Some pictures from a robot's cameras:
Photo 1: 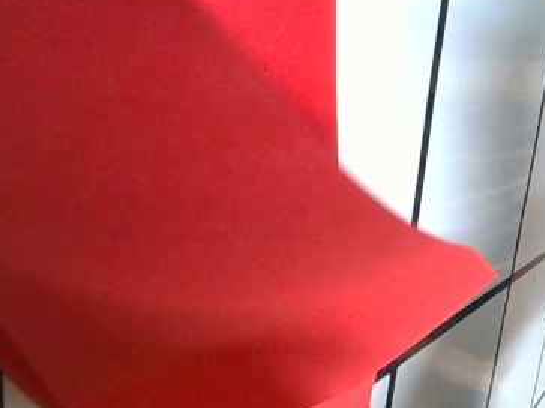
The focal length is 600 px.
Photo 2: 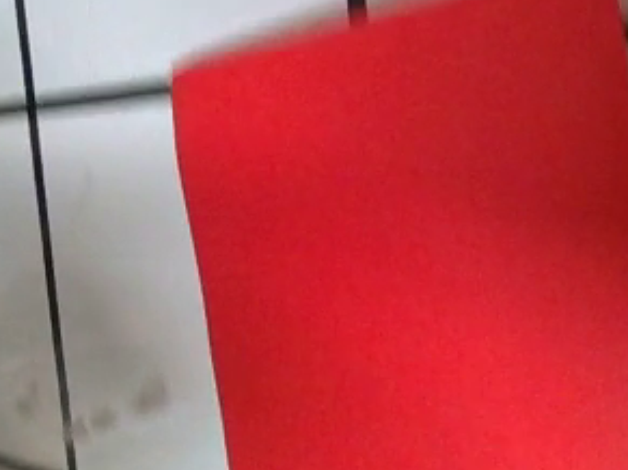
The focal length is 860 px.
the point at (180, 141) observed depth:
7.1 in.
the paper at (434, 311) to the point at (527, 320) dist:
0.7 in.
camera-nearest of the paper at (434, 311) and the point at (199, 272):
The paper at (434, 311).
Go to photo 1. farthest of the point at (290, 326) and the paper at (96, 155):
The point at (290, 326).
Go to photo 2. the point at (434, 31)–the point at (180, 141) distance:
2.5 in.
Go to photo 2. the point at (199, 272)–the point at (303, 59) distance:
2.1 in.
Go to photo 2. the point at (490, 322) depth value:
5.6 in.
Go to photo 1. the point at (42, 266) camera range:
2.4 in.
